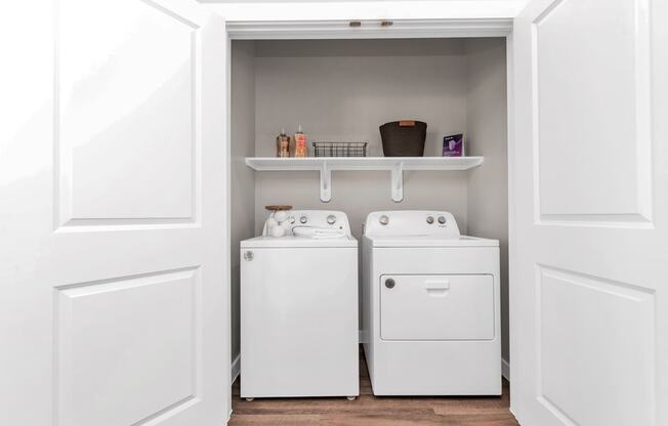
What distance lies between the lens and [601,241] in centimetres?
99

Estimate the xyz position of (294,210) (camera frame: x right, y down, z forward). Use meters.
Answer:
(-0.26, -0.02, 2.31)

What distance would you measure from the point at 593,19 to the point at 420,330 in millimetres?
1379

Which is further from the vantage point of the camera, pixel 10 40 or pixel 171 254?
pixel 171 254

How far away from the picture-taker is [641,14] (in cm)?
87

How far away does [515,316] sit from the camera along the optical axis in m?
1.51

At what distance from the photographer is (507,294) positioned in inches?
77.7

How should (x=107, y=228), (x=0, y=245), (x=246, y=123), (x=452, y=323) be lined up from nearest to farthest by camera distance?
(x=0, y=245)
(x=107, y=228)
(x=452, y=323)
(x=246, y=123)

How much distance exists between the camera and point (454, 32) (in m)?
1.56

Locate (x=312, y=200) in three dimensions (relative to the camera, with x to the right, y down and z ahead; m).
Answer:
(-0.15, -0.09, 2.41)

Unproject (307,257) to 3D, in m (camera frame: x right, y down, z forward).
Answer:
(-0.13, 0.22, 1.70)

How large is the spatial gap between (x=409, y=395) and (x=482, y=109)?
67.3 inches

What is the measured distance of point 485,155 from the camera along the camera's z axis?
7.01 ft

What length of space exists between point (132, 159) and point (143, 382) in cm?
75

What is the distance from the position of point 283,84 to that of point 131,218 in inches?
63.1

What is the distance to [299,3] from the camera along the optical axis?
59.1 inches

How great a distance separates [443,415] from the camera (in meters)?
1.60

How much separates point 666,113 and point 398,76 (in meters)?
1.80

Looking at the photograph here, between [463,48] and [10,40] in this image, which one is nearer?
[10,40]

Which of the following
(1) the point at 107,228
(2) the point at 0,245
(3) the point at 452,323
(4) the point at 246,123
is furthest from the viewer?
(4) the point at 246,123

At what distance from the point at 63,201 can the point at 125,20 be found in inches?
23.9

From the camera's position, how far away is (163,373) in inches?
48.0

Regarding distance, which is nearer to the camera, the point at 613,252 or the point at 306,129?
the point at 613,252
